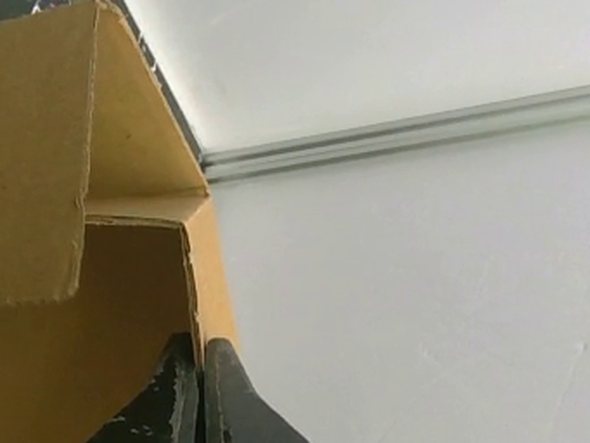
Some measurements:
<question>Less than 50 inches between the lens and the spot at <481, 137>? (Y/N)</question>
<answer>Y</answer>
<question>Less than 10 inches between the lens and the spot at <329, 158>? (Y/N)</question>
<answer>N</answer>
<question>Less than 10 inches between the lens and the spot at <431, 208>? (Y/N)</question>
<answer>N</answer>
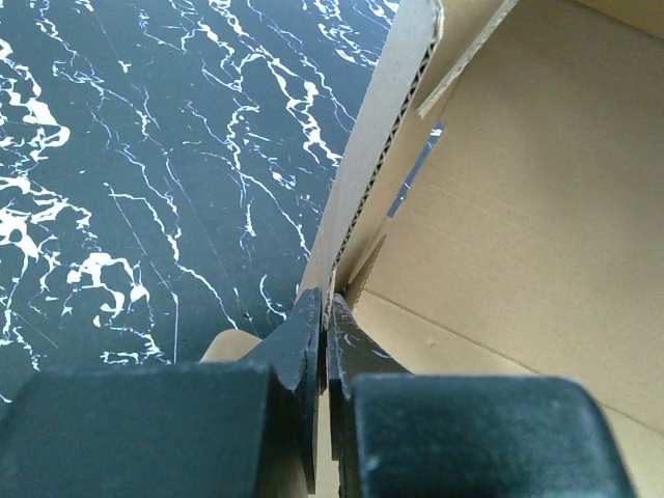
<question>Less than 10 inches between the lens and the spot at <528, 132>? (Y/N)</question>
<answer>Y</answer>
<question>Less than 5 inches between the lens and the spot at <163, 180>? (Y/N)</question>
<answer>N</answer>
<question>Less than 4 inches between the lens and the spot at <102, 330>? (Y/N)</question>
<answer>N</answer>
